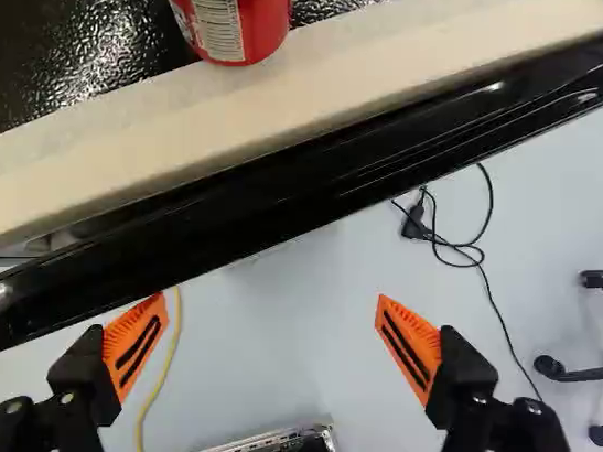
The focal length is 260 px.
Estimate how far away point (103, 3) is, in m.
0.139
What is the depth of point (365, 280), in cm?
93.6
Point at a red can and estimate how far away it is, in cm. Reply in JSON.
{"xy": [232, 12], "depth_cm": 10.3}
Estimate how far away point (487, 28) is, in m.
0.140
